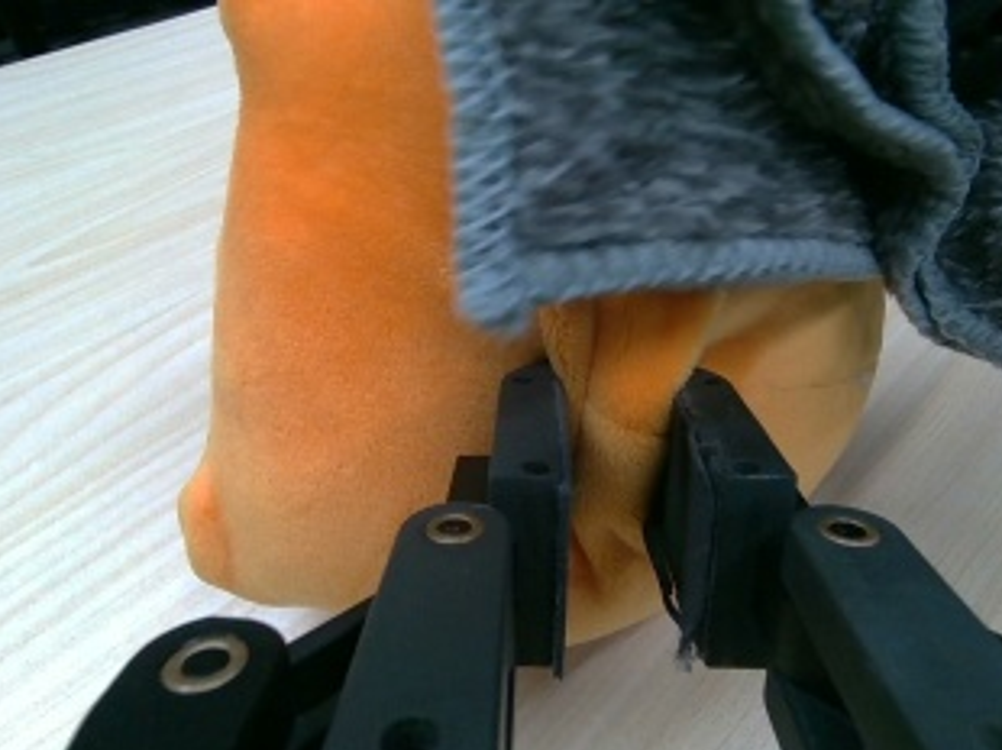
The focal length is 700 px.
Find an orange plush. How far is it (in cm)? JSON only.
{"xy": [357, 373], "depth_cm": 10.5}
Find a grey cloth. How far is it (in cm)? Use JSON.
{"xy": [728, 140], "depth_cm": 10.0}
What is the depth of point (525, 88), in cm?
9.1
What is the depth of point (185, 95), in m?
0.322
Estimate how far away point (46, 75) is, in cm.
33.4
